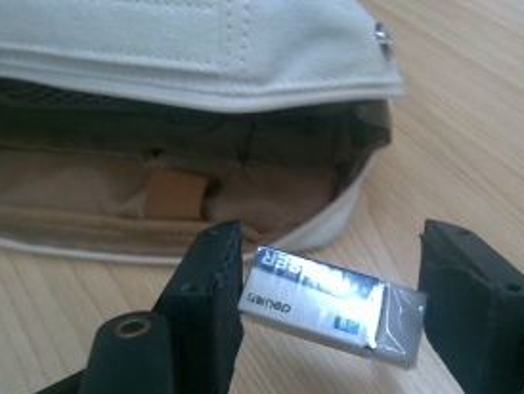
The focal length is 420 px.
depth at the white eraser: 0.081 m
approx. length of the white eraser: 0.036 m
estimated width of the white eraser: 0.015 m
